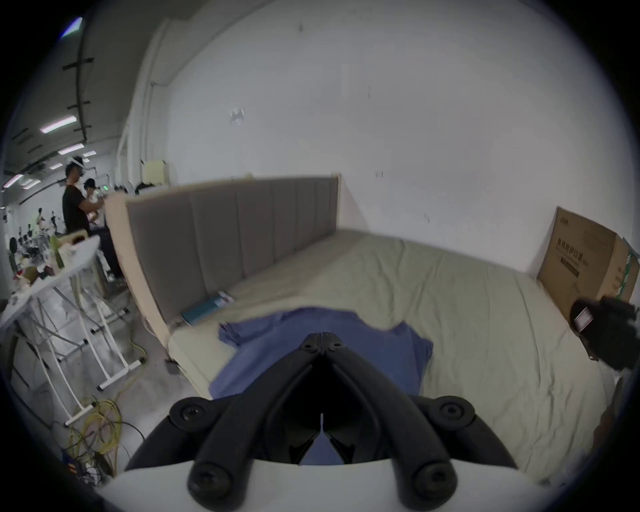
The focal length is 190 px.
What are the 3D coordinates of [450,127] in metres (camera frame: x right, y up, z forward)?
(0.736, 0.735, 0.736)

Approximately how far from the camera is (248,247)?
2.078 ft

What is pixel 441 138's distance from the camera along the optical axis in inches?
31.29

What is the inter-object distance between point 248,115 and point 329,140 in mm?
876

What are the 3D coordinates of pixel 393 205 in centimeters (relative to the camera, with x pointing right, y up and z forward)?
(45.4, 32.1, 108.8)

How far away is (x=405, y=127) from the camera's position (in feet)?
2.850

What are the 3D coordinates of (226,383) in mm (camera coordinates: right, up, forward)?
(-184, -248, 289)

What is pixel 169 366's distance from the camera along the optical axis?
0.407 m

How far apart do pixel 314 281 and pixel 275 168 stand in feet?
3.735

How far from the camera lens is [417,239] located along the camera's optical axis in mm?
1085

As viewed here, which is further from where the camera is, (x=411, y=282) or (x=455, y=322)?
(x=411, y=282)

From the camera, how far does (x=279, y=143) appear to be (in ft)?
4.234

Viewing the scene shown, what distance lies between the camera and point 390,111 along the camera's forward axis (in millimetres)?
866

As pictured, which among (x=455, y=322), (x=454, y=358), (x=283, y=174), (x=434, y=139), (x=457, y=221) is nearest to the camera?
(x=454, y=358)

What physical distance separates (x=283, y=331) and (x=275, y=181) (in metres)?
0.534

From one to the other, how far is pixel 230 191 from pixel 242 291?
12.60 inches

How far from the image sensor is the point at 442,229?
986mm

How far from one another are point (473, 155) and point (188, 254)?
54.18 inches

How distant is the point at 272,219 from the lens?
27.69 inches

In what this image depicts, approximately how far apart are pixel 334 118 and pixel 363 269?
1010 mm

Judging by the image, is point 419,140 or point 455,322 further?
point 419,140

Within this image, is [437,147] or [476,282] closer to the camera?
[476,282]

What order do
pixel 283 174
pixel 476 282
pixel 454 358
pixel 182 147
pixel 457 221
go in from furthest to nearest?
pixel 182 147
pixel 283 174
pixel 457 221
pixel 476 282
pixel 454 358
